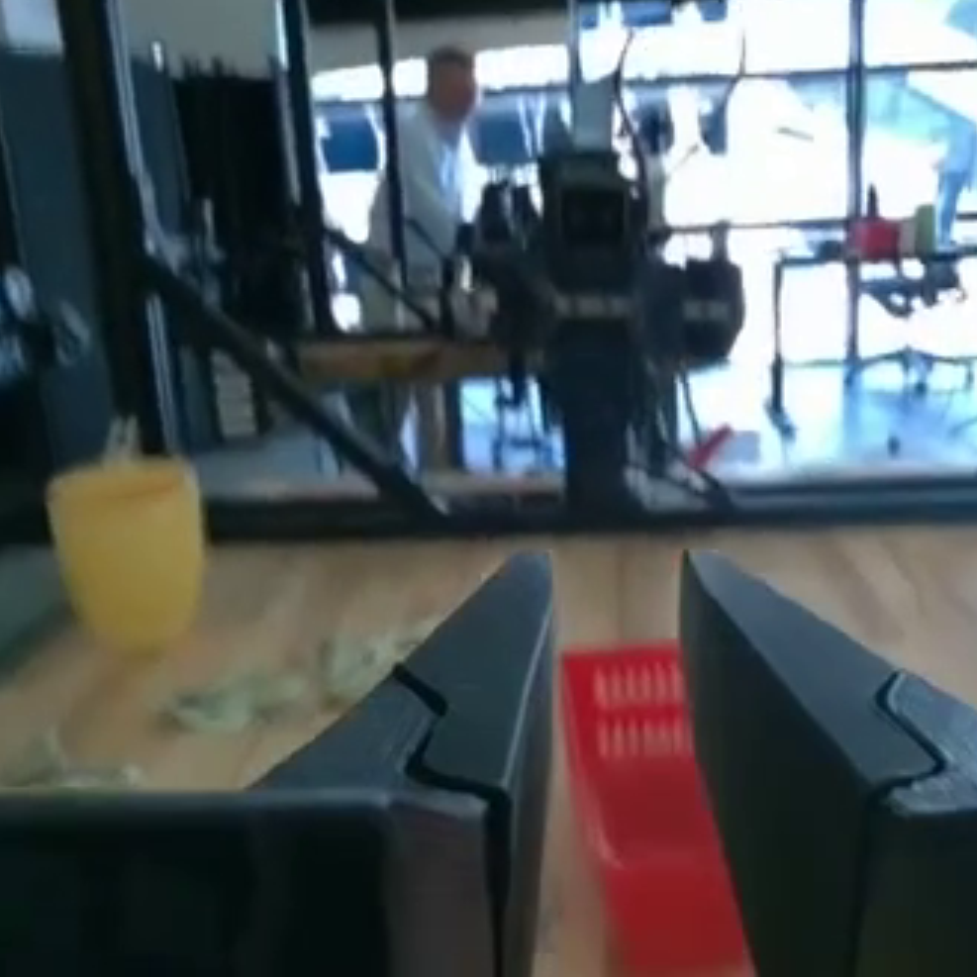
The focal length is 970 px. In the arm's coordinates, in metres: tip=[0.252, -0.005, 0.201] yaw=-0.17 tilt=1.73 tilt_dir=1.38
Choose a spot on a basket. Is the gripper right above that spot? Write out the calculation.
Basket: pixel (639, 755)
Spot straight below the gripper: below the image
Gap right in the image ≈ 0.009 m
Gap up in the image ≈ 0.303 m
Image right, in the arm's axes = (cos(yaw), sin(yaw)) = (cos(-0.17), sin(-0.17)) = (0.986, -0.169)
Image up, in the arm's axes = (-sin(yaw), cos(yaw)) = (0.169, 0.986)
Move = gap right * image right + gap up * image up = 0.009 * (0.986, -0.169) + 0.303 * (0.169, 0.986) = (0.060, 0.297) m
Goal = tip + move = (0.252, -0.005) + (0.060, 0.297) = (0.312, 0.292) m
Distance to move = sqrt(0.060^2 + 0.297^2) = 0.303 m
Lined up (within 0.02 m)? 0.303 >= 0.02, so no
